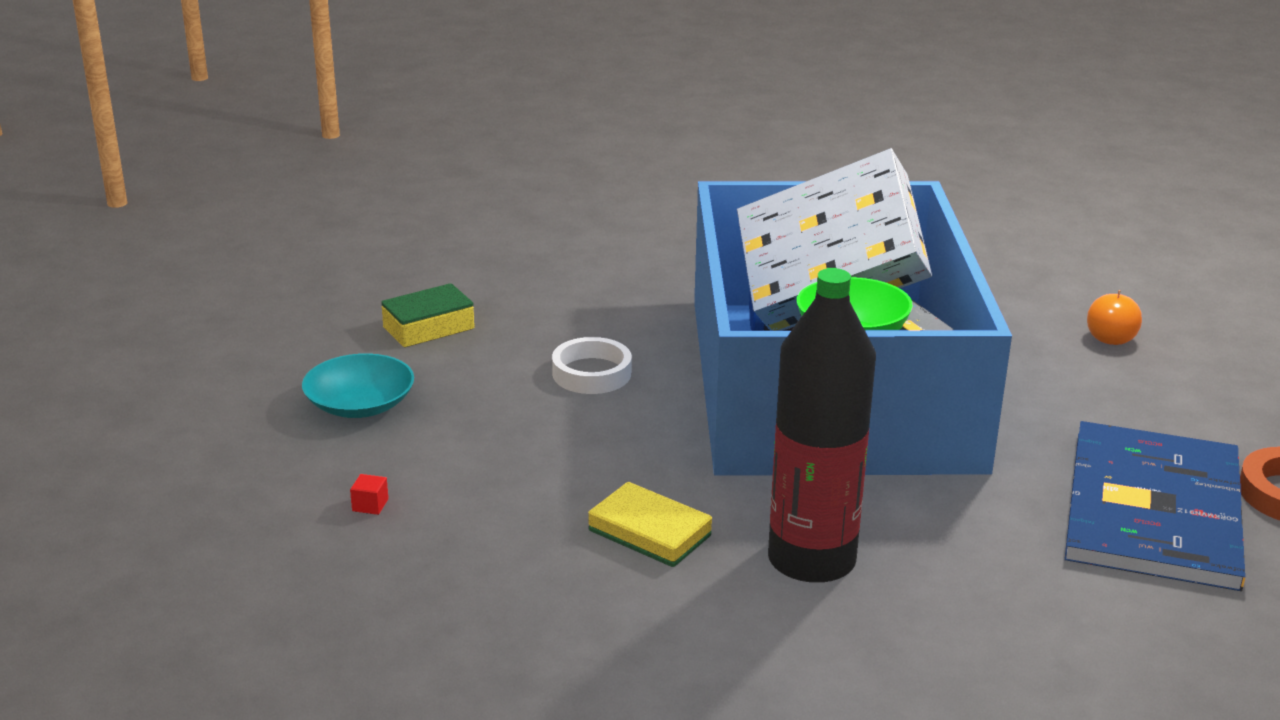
The length of the sponge at pixel (427, 315) is about 0.11 m.
Looking through the camera, the sponge at pixel (427, 315) is about 1.93 m away.
The range from the camera to the bottle at pixel (821, 437) is 1.45 m.
The real-world width of the bottle at pixel (821, 437) is close to 0.08 m.
The depth of the bowl at pixel (358, 384) is 1.84 m.
The real-world distance between the book at pixel (1157, 506) and the bowl at pixel (358, 384) is approximately 0.90 m.
